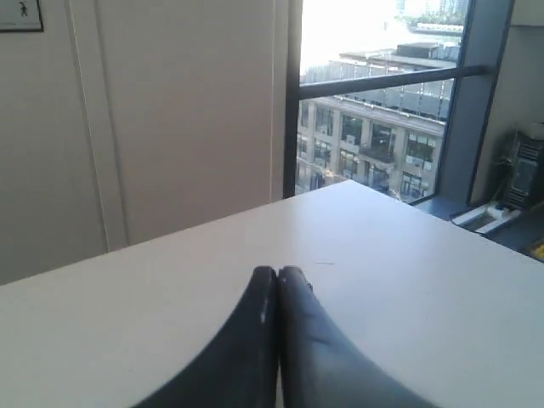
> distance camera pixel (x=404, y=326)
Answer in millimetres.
approximately 596 millimetres
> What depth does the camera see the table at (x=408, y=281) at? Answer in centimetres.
approximately 70.5 centimetres
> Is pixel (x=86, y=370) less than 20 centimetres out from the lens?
no
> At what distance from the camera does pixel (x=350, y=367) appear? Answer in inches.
approximately 2.8 inches
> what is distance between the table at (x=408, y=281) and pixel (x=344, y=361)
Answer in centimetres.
approximately 68.2 centimetres
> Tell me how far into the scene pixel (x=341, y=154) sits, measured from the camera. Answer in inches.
approximately 99.3 inches
